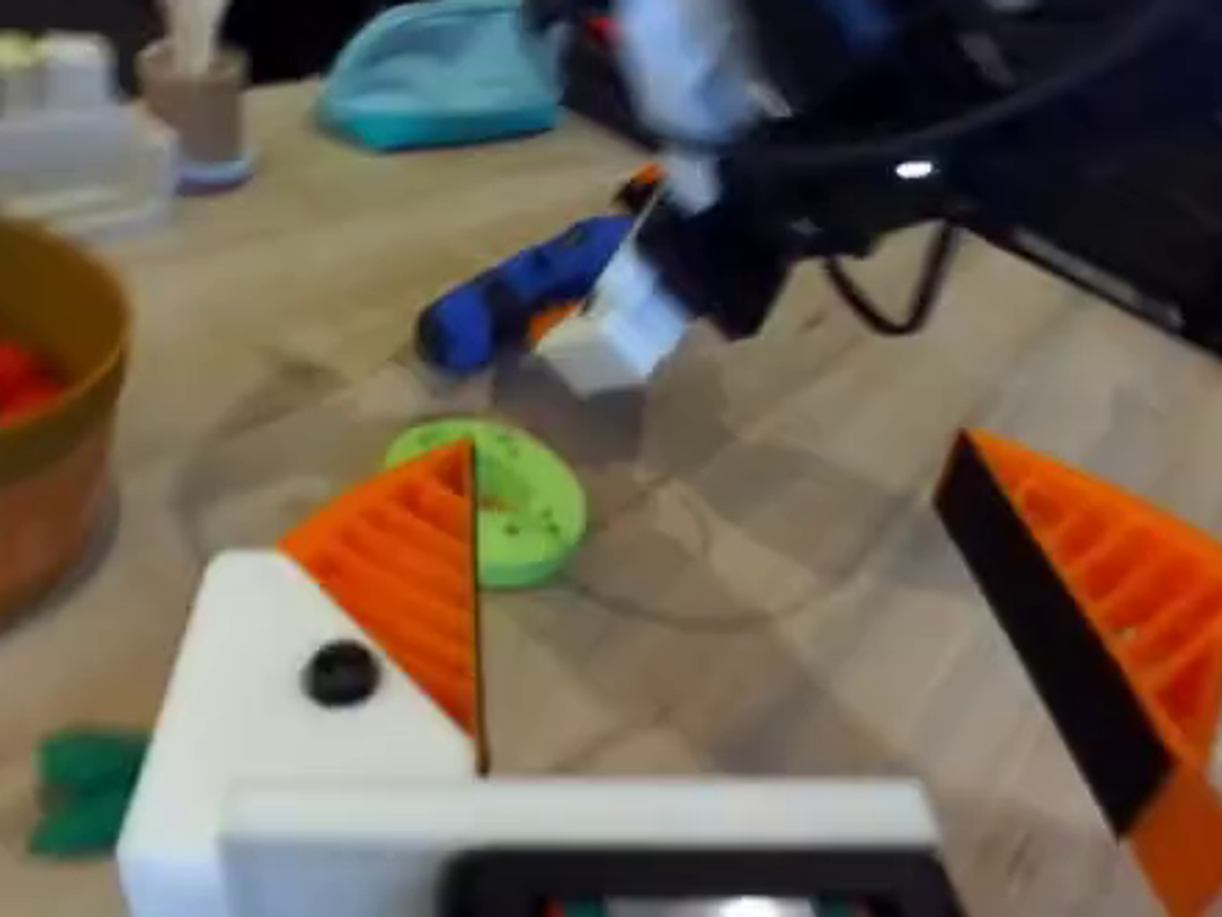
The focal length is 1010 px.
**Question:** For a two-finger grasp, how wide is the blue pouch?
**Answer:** 9.8 cm

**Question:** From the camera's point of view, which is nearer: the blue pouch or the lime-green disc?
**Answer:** The lime-green disc

